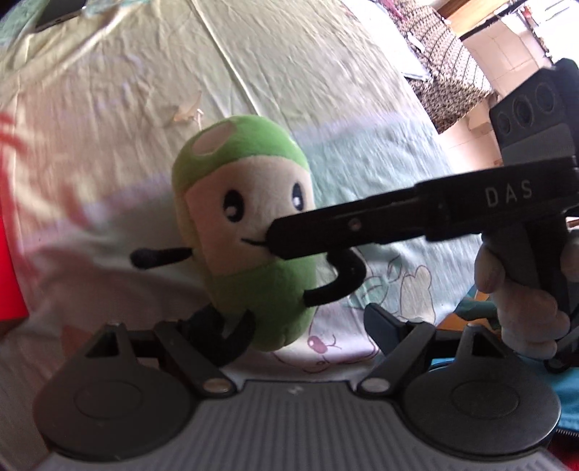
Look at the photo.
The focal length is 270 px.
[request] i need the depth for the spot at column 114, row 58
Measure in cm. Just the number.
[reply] 15.9
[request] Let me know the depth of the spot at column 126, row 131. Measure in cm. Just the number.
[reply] 16.1
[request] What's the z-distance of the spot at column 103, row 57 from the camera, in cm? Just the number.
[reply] 15.4
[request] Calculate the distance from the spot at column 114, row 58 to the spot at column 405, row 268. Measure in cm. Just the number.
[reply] 33.8
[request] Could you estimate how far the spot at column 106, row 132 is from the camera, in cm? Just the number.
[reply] 15.5
